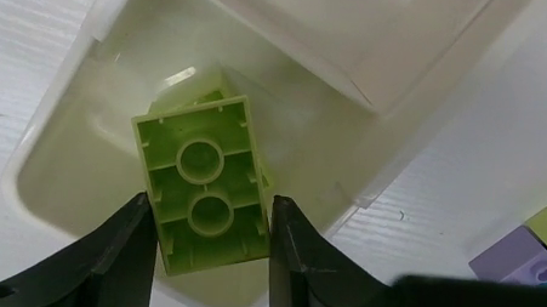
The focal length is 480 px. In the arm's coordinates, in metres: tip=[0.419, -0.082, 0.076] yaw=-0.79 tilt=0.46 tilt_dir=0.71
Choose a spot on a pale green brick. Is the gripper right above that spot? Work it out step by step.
Pale green brick: at (203, 204)
Where the gripper would land: (203, 206)
Gap right in the image ≈ 0.001 m
Gap up in the image ≈ 0.005 m
Image right, in the arm's axes = (cos(yaw), sin(yaw)) = (cos(-0.79), sin(-0.79)) = (0.704, -0.710)
Image up, in the arm's axes = (-sin(yaw), cos(yaw)) = (0.710, 0.704)
Move = gap right × image right + gap up × image up = 0.001 × (0.704, -0.710) + 0.005 × (0.710, 0.704) = (0.004, 0.003) m
Goal = tip + move = (0.419, -0.082) + (0.004, 0.003) = (0.423, -0.079) m
Length of the move = √(0.004² + 0.003²) = 0.005 m
Lined up (within 0.02 m)? 0.005 < 0.02, so yes
